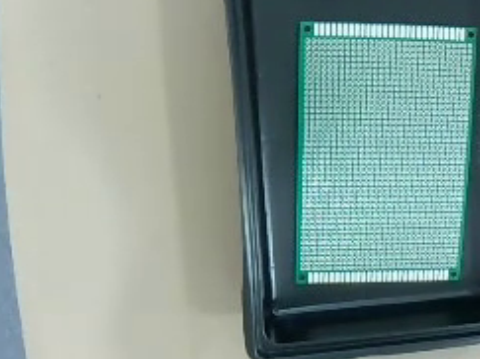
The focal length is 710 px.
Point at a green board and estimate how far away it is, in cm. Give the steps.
Position in the image: (384, 89)
Edge pixels: (383, 282), (387, 23)
Size in the image = sqrt((387 - 383)**2 + (282 - 23)**2) = 259 px
Actual size ~ 11.9 cm
Depth = focal length * actual size / size in the image = 710 * 11.9 / 259 = 32.6 cm
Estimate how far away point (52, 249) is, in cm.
32.0
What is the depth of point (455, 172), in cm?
31.9
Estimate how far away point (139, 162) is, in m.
0.311
